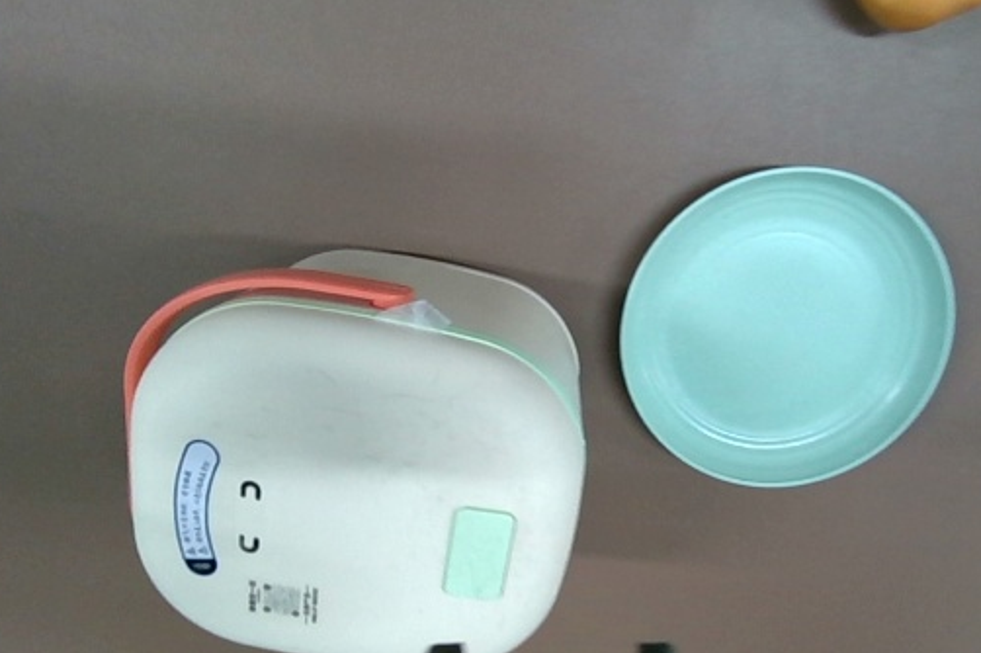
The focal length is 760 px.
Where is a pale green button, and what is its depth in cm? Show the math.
Position in the image: (481, 540)
Edge pixels: (448, 549), (508, 558)
Apparent span = √((508 - 448)² + (558 - 549)²) = 61 px
Actual span ≈ 2.5 cm
Depth = focal length · actual span / apparent span = 760 · 2.5 / 61 = 31.1 cm
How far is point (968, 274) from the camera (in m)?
0.466
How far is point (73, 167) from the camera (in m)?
0.431
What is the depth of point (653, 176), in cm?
44.0
